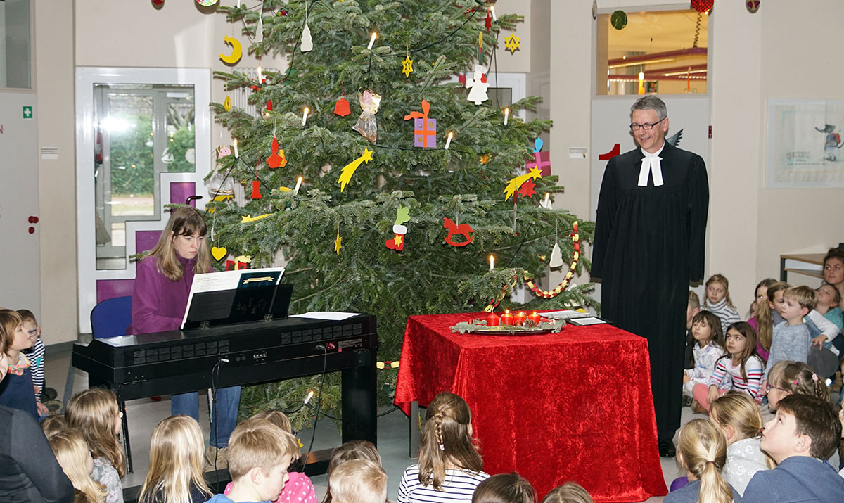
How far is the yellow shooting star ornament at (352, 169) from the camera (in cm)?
493.0
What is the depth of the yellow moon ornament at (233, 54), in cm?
534.8
